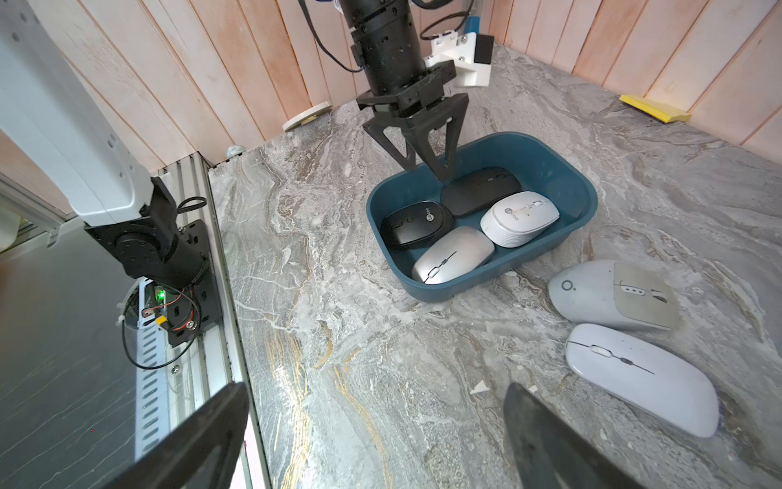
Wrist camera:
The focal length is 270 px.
Q1. Would you disagree or agree that, from the camera's view, the silver mouse near 455,253 is not on the gripper's right?
A1. Disagree.

Q2. If paper is unrolled rightward across the image from beyond both, which of the flat white mouse near 643,377 or the white ribbed mouse near 521,216 vanishes under it first?
A2. The white ribbed mouse.

Q3. Would moving the flat white mouse near 643,377 rightward in the camera view bring it horizontally closer to the silver mouse near 455,253?
A3. No.

Q4. To back off from the rounded black mouse near 417,225, should the gripper head right or left in the camera's view?
A4. Left.

